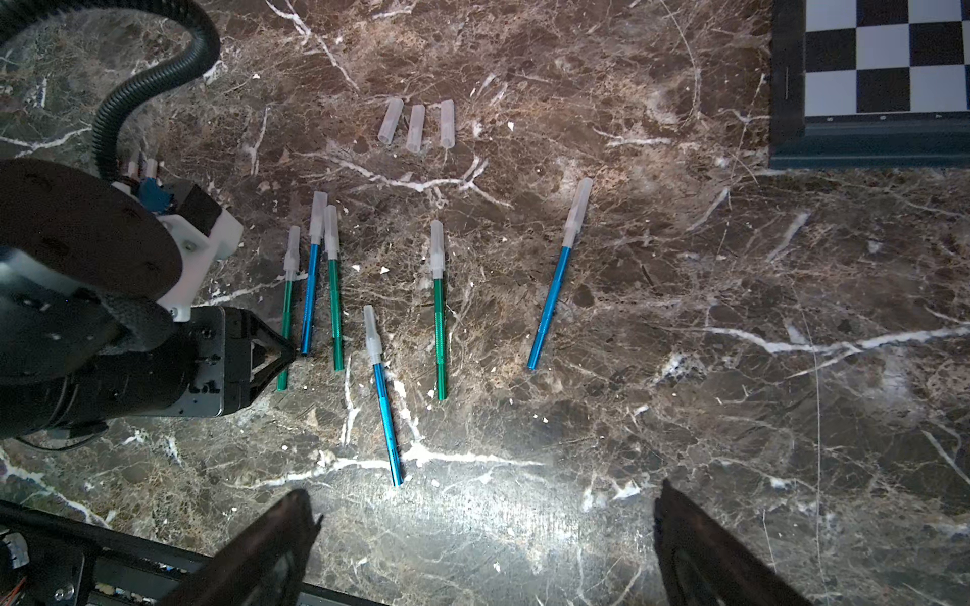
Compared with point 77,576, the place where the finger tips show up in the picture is higher.
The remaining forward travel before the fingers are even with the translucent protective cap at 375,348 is 7 inches.
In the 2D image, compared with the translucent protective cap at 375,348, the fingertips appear lower.
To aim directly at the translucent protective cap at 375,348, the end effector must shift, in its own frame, down.
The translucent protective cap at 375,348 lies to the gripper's left.
